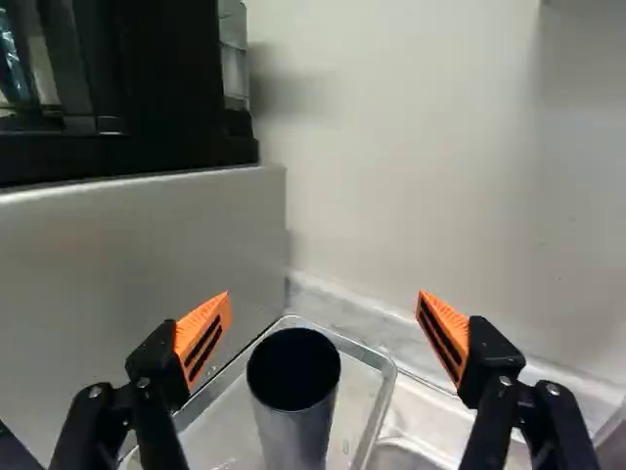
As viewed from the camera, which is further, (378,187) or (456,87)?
(378,187)

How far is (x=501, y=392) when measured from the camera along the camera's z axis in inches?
3.86

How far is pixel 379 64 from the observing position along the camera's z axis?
1.046ft

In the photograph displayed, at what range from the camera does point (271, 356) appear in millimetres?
249

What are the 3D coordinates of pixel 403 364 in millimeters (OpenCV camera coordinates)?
(147, 216, 420)

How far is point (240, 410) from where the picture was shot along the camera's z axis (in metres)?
0.335

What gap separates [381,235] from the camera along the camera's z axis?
39.7 cm

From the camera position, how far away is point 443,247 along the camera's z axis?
1.165 feet

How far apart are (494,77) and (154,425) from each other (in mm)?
415

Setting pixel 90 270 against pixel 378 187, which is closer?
pixel 90 270

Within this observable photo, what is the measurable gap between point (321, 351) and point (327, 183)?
277 millimetres

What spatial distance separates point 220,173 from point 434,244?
316 millimetres

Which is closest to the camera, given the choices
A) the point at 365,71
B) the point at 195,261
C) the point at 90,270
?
the point at 90,270

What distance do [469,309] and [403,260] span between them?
125mm

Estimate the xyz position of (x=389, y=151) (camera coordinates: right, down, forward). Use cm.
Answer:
(10.1, -13.9, 34.8)

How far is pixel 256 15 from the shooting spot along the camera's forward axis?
380mm

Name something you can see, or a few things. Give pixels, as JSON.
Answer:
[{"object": "clear tray", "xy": [373, 427]}]

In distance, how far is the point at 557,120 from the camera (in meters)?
0.252
